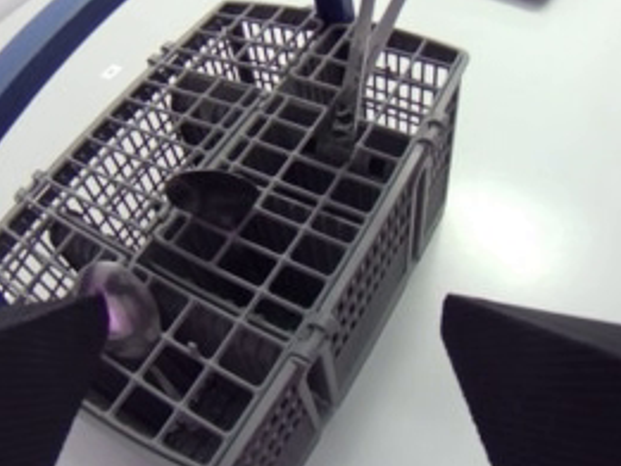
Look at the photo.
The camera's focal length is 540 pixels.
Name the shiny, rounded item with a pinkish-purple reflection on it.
A metal spoon
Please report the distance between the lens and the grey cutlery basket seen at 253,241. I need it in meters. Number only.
0.201
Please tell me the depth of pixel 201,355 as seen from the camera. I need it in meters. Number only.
0.176
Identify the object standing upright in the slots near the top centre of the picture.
It is a metal utensil that looks like a pair of tongs or tweezers.
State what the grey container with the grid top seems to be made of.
Plastic
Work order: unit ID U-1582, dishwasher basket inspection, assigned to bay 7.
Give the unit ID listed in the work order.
U-1582
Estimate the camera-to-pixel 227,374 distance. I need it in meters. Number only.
0.169
